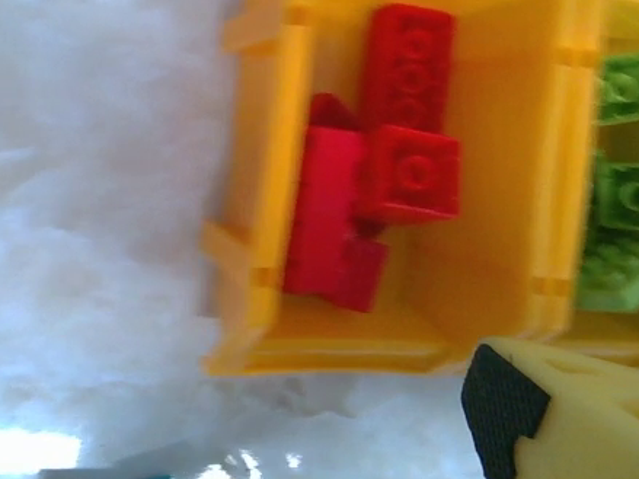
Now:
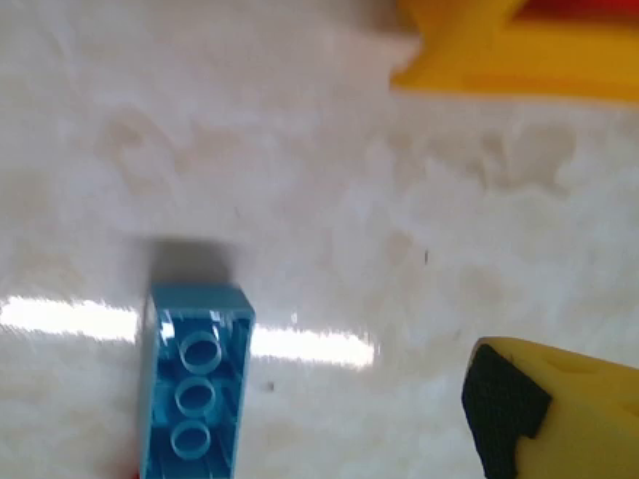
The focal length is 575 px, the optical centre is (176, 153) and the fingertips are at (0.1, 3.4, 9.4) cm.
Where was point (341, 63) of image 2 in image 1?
[174, 338]
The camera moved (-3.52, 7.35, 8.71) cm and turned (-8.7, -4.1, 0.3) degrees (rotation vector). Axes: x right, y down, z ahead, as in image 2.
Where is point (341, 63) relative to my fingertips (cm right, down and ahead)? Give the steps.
Same point in image 1: (174, 338)
Lens distortion: small
With the camera's turn undone = (174, 338) rotated by (8.7, 4.1, -0.3) degrees = (215, 246)
Disparity in y = 246 - 63 = 183 px
Pixels from centre = 246 - 153 = 93 px
Depth = (focal length × move down - pixels from centre × move ahead) / disparity = (575 × 7.35 - 93 × 8.71) / 183 = (4226.25 - 810.03) / 183 = 3416.22 / 183 = 18.7 cm
Right of the camera = (x - centre x) × depth / focal length = (341 - 176) × 18.7 / 575 = 5.4 cm
Down from the camera = (y - centre y) × depth / focal length = (63 - 153) × 18.7 / 575 = -2.9 cm
From the fingertips = (right, down, depth) - fingertips = (5.4, -2.9, 18.7) - (0.1, 3.4, 9.4) = (5.3, -6.3, 9.3) cm
Between the fingers? no
